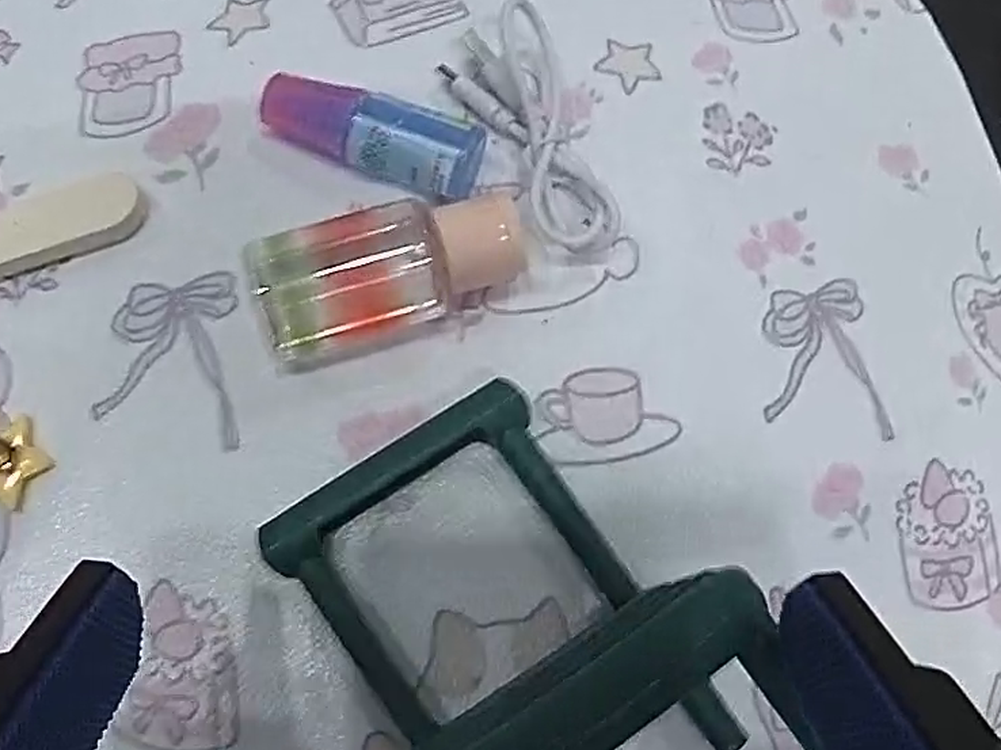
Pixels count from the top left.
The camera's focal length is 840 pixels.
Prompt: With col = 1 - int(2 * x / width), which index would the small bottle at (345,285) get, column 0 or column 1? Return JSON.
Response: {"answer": "column 1"}

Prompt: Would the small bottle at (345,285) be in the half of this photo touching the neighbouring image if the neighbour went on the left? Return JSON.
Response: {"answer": "yes"}

